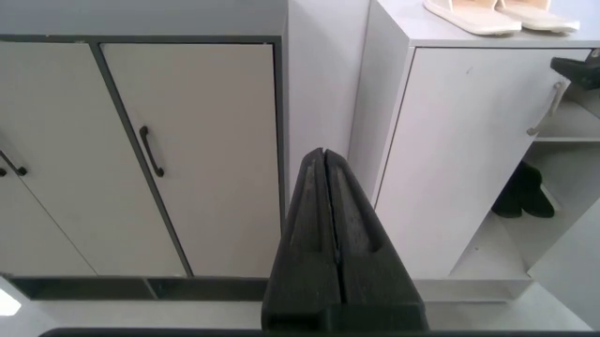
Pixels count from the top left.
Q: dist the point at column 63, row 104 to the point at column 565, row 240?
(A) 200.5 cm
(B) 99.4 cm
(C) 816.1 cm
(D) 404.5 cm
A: (B) 99.4 cm
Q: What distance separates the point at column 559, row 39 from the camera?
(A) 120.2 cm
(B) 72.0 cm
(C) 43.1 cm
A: (C) 43.1 cm
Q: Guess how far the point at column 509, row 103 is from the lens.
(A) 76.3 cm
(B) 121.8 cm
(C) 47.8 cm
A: (C) 47.8 cm
